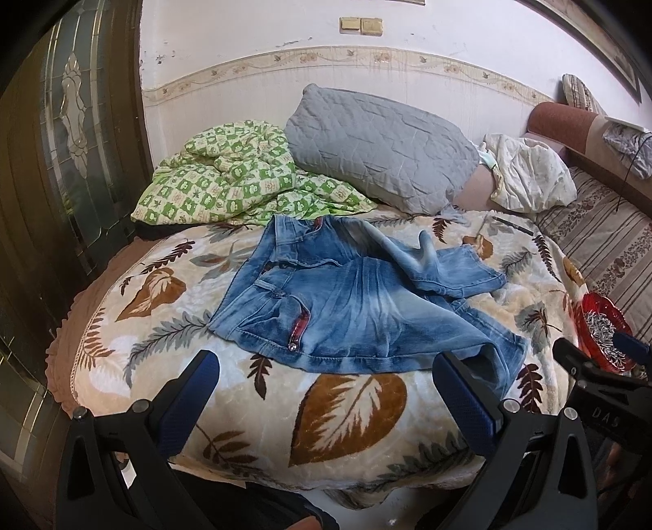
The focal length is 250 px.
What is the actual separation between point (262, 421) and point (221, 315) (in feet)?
0.493

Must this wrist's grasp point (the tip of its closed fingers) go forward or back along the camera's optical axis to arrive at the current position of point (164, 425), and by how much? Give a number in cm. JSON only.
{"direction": "back", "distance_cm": 7.3}

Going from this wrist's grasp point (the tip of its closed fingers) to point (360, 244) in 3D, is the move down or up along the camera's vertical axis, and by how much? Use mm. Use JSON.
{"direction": "up", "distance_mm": 105}

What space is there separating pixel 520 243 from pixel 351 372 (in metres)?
0.606

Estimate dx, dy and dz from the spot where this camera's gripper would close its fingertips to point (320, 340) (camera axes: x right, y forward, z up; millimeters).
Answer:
(-6, 173, -39)

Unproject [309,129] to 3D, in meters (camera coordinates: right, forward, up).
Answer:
(-0.049, 0.668, 0.463)

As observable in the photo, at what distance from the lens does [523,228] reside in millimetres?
607

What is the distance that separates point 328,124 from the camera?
651mm

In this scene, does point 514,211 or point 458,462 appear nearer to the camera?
point 458,462

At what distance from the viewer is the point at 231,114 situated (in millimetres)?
872

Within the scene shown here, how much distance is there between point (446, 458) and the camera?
0.211 m

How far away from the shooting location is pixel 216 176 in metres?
0.617

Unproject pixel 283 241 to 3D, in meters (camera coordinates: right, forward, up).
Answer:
(-0.083, 0.497, 0.078)

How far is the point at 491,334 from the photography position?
0.309m

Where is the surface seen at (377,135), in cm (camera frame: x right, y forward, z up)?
(15.1, 61.8, 41.4)

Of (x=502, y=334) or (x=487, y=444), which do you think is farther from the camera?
(x=502, y=334)

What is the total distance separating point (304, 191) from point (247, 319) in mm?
451

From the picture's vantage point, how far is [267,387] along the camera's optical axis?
273mm

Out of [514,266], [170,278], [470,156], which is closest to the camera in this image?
[170,278]

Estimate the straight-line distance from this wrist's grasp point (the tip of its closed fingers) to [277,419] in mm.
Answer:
176

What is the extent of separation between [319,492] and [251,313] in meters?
0.263

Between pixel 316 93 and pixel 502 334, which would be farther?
pixel 316 93

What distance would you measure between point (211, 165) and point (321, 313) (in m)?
0.630

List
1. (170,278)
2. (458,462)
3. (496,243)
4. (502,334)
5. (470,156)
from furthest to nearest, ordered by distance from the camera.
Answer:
(470,156)
(496,243)
(170,278)
(502,334)
(458,462)

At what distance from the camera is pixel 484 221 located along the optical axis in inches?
25.65

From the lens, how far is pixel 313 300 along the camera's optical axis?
35.7cm

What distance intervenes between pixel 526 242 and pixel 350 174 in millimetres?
554
